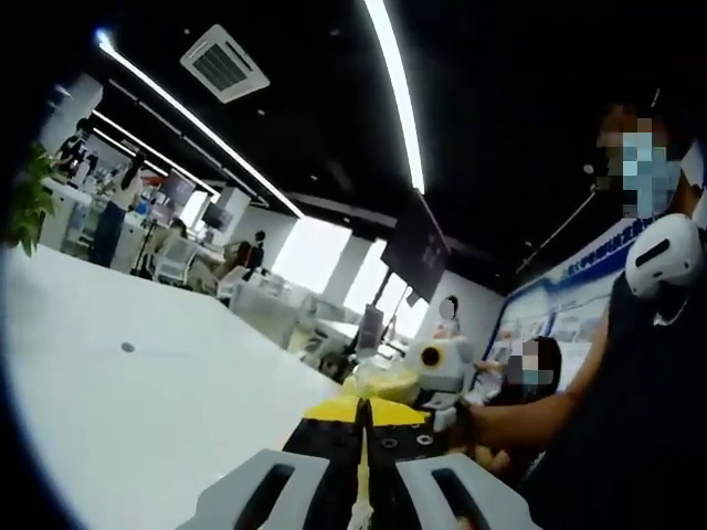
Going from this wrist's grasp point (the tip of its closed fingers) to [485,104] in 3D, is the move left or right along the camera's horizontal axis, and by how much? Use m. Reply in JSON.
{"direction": "right", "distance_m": 0.988}

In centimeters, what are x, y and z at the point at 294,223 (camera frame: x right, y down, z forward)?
(-182.1, -165.6, 565.2)

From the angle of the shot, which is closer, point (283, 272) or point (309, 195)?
point (309, 195)

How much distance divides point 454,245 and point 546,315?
2129 mm

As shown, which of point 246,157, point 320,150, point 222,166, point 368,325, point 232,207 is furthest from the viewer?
point 232,207

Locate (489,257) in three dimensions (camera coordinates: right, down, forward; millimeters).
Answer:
(2213, -542, 3731)

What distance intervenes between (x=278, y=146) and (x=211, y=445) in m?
3.917

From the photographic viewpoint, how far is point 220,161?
4004 millimetres

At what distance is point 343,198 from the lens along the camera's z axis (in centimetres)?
419.0

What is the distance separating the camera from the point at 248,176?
463.7 centimetres

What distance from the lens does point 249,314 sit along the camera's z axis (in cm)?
114.9

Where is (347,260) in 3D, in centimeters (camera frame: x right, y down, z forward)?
(-40.9, -63.7, 526.7)

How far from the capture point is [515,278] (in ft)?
12.027

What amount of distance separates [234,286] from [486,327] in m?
4.382

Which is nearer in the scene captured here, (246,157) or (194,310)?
(194,310)

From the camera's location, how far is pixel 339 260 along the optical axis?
5.297m

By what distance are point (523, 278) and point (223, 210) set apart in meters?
5.172

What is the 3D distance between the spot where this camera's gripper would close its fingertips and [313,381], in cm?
74.7

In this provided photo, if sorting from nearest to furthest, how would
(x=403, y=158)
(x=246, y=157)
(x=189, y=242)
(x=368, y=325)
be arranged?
(x=368, y=325)
(x=189, y=242)
(x=403, y=158)
(x=246, y=157)

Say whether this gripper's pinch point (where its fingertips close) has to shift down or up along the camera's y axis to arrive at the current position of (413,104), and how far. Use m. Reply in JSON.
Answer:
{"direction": "up", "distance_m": 1.404}

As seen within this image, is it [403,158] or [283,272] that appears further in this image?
[283,272]

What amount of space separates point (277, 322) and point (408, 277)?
2.270ft

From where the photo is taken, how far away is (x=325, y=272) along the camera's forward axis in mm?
5285

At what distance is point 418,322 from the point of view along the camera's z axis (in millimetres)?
4531

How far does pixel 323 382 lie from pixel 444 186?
2739 mm

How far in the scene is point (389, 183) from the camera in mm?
3230

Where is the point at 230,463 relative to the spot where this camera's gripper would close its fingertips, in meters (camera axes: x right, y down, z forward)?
(-0.215, 0.230, 0.124)
